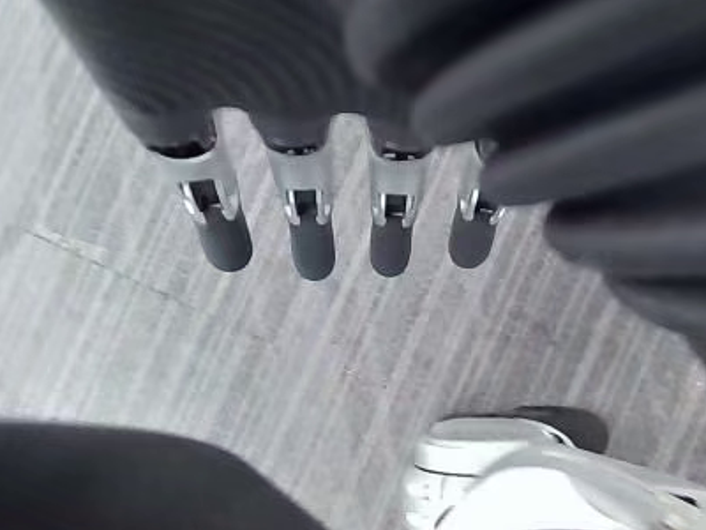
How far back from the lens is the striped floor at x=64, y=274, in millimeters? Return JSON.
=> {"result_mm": 726}
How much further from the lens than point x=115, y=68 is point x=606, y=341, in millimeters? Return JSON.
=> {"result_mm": 456}
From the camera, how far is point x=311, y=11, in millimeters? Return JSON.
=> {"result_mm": 72}
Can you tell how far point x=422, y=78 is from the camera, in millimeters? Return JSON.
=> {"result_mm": 69}
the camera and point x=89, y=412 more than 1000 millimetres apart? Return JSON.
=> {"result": false}
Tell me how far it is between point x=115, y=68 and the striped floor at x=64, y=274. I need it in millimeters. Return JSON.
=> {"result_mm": 711}
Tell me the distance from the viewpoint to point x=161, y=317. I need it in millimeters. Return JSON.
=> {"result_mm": 679}
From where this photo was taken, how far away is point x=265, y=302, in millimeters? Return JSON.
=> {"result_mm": 647}
